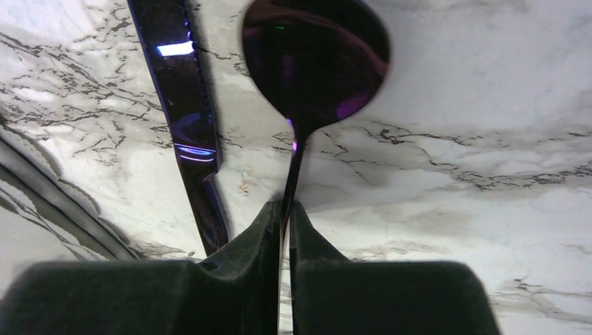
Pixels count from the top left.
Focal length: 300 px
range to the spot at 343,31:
0.083 m
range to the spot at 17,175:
0.155 m
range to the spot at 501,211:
0.126 m
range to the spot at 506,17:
0.075 m
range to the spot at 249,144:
0.124 m
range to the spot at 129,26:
0.096 m
